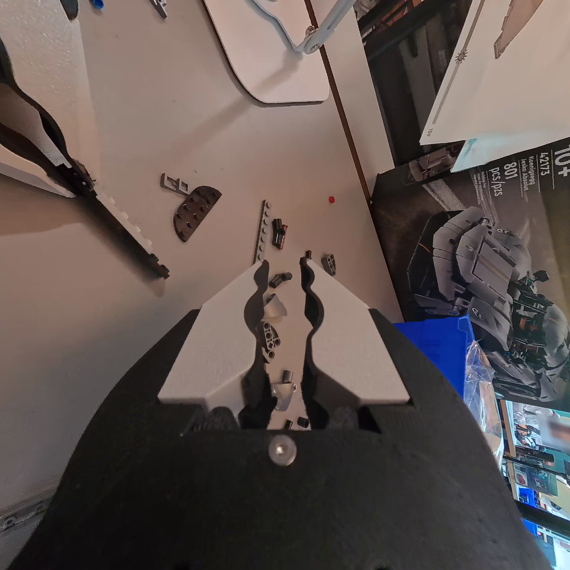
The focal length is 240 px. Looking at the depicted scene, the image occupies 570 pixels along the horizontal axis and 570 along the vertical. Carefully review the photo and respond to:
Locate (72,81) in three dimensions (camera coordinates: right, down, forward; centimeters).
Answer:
(-7.1, -6.8, 7.9)

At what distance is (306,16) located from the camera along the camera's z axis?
0.274m

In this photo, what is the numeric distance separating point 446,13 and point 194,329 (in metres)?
1.273

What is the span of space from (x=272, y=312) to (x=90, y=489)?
0.150 metres

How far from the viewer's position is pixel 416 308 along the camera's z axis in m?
0.411

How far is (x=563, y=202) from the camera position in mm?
253

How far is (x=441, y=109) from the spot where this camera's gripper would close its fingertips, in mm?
145

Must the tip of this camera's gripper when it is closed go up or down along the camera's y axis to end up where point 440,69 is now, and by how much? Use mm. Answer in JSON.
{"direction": "up", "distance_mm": 765}

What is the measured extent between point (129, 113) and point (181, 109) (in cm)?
3.6

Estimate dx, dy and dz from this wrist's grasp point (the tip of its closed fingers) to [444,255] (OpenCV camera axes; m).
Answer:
(0.229, -0.028, 0.192)

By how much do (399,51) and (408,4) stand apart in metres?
1.360

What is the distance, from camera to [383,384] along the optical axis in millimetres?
67

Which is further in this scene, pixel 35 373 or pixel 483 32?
pixel 483 32

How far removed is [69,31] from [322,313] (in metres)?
0.119

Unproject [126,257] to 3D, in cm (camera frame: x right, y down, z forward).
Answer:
(-8.7, -1.5, 13.2)

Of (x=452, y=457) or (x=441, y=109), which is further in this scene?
(x=441, y=109)

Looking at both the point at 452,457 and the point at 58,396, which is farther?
the point at 58,396

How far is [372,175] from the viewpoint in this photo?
15.24 inches

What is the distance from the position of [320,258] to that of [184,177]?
0.509 ft

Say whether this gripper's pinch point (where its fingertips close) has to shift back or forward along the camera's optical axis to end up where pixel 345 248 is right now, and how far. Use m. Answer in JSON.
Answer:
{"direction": "forward", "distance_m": 0.153}

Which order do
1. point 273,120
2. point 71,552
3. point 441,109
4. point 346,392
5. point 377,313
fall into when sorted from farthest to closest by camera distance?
point 273,120 → point 441,109 → point 377,313 → point 346,392 → point 71,552

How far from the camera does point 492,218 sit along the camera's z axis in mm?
294

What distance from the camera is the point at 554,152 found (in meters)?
0.241

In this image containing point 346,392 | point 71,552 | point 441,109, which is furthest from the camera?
point 441,109

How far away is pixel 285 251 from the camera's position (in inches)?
8.83

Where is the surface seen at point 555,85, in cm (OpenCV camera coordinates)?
(17.8, -13.2, 15.7)

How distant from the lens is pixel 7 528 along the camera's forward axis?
92 mm
